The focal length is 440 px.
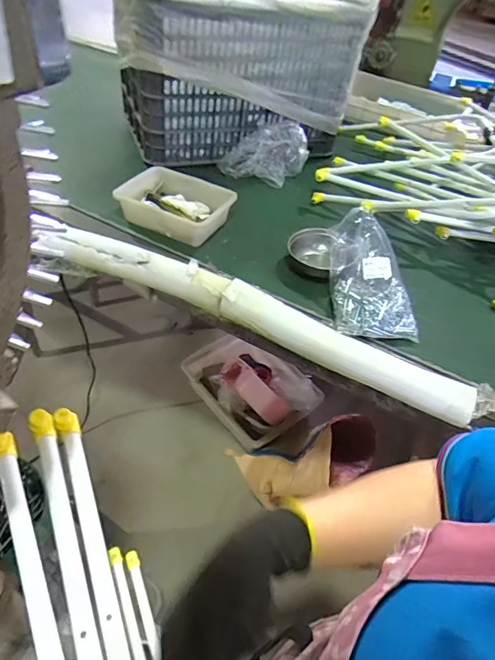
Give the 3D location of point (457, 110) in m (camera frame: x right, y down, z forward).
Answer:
(0.807, -0.841, 1.679)

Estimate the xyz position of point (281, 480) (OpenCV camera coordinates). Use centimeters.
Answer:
(11.2, 49.3, 142.9)

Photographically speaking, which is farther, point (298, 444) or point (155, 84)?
point (298, 444)

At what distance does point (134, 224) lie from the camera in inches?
40.01

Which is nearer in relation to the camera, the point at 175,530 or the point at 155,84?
the point at 155,84

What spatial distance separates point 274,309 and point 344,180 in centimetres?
50.6

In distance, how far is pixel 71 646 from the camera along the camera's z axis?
327 millimetres

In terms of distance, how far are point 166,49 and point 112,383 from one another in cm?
126.3

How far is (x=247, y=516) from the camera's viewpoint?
153.0cm

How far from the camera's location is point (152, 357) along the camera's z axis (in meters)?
2.15

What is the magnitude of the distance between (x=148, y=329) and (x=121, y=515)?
947 millimetres

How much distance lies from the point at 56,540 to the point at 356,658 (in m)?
0.28

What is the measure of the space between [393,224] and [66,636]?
3.825 ft

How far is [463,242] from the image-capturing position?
1.17m

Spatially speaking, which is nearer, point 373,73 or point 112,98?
point 112,98

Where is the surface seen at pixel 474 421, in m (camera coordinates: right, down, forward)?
(0.379, 0.152, 0.732)

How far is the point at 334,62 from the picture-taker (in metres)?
1.20

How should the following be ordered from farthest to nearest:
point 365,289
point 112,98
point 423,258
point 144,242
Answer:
1. point 112,98
2. point 423,258
3. point 144,242
4. point 365,289

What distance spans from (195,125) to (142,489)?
1.15 m

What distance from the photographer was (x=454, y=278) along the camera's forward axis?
1.06 m

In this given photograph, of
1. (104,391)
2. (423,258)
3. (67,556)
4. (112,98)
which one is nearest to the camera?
(67,556)

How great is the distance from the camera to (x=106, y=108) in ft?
4.66

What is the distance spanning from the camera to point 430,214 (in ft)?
3.43
